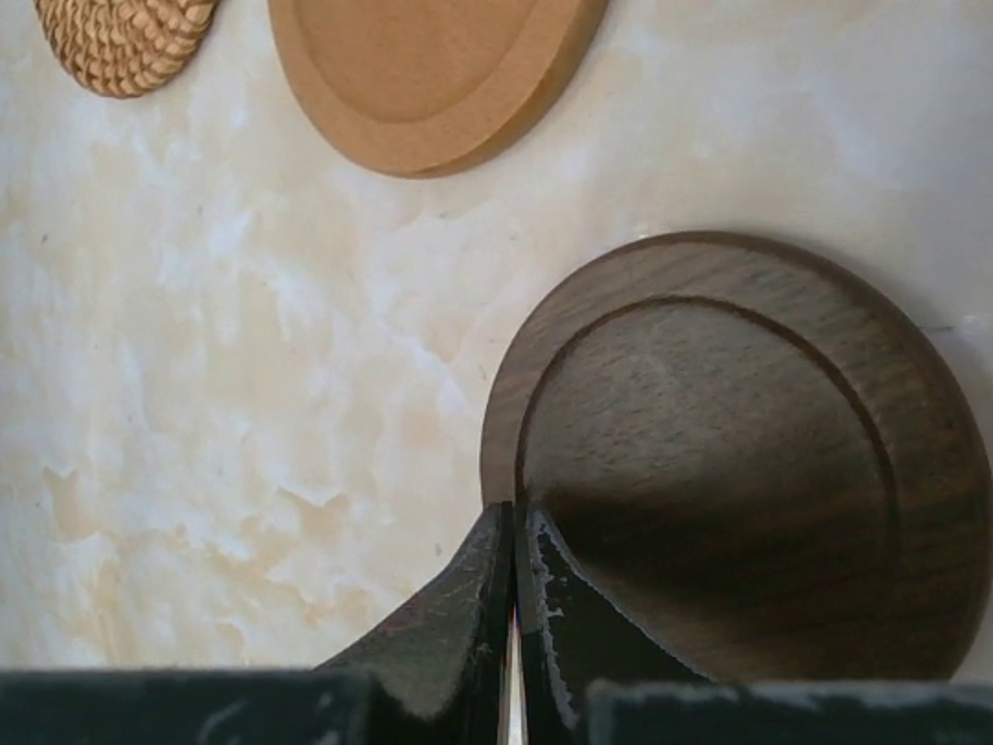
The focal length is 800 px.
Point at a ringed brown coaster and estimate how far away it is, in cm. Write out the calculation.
Position in the image: (729, 422)
Endpoints: (553, 292), (973, 634)
Span in pixels = sqrt((973 - 553)^2 + (634 - 292)^2) = 542 px
True span: about 8.4 cm
Depth = focal length * true span / span in pixels = 800 * 8.4 / 542 = 12.4 cm
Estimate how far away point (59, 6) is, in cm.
23.5
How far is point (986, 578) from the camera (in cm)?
10.8
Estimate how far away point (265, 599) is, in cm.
22.3
